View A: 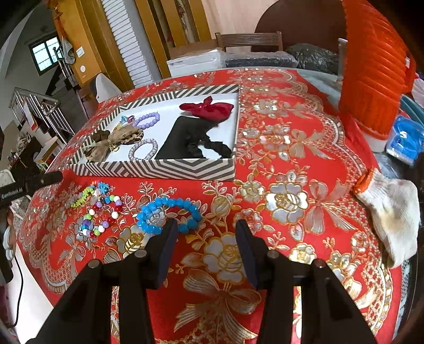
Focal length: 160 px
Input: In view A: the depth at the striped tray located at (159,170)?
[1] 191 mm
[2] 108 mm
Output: [1] 191 mm
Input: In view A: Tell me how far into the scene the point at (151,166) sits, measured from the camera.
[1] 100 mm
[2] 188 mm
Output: [2] 188 mm
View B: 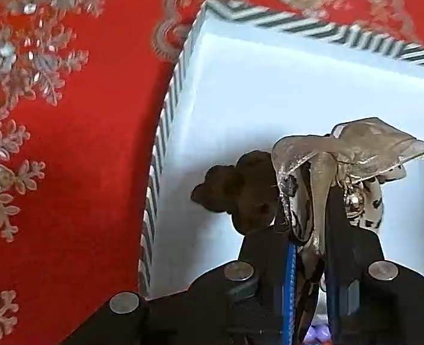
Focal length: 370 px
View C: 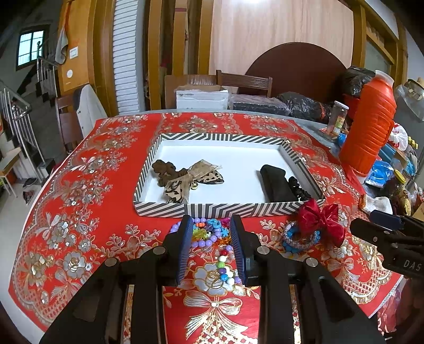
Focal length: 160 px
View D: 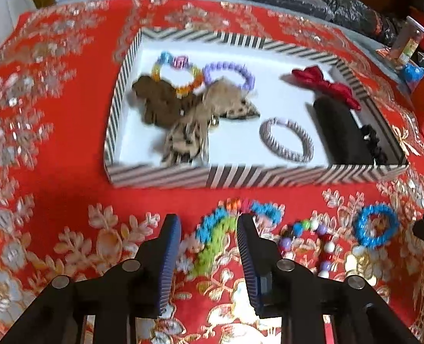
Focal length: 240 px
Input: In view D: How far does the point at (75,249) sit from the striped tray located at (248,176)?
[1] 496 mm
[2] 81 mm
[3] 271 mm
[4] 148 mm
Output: [4] 148 mm
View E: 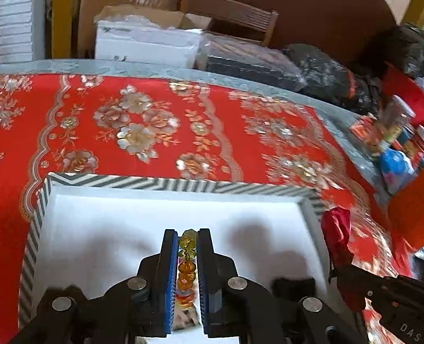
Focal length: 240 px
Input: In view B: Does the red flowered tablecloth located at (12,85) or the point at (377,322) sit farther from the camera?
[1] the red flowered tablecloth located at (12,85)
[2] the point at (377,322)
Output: [1] the red flowered tablecloth located at (12,85)
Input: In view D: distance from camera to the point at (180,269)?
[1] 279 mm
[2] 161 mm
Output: [2] 161 mm
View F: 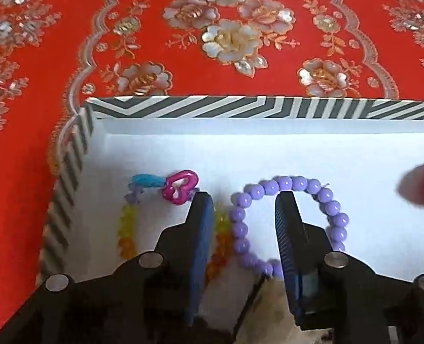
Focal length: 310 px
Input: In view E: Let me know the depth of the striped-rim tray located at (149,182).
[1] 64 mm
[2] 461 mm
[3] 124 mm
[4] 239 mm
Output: [4] 239 mm
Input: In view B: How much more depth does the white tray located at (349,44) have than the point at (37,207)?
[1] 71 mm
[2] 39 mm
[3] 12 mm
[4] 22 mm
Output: [1] 71 mm
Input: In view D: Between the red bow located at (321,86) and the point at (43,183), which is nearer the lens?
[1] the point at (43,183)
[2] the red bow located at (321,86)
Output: [1] the point at (43,183)
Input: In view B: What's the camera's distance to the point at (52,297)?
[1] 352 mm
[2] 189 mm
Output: [2] 189 mm
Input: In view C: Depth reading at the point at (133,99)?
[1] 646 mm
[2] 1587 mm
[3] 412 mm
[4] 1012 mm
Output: [4] 1012 mm
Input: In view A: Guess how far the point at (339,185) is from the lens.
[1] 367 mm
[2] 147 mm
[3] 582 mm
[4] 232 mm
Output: [2] 147 mm
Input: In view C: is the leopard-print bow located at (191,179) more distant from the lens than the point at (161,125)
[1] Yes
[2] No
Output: [2] No
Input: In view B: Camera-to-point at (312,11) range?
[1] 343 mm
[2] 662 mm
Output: [1] 343 mm
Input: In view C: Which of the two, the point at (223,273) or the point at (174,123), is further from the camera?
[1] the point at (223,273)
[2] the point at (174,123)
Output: [2] the point at (174,123)
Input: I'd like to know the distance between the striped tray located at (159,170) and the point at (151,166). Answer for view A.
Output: 11 mm
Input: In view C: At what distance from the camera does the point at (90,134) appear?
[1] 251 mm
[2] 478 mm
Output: [2] 478 mm
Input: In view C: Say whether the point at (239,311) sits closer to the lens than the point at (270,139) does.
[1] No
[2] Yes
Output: [2] Yes
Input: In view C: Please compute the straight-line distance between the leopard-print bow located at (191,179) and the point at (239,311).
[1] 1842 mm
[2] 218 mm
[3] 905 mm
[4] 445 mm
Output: [2] 218 mm
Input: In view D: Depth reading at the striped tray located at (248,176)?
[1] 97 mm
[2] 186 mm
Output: [2] 186 mm
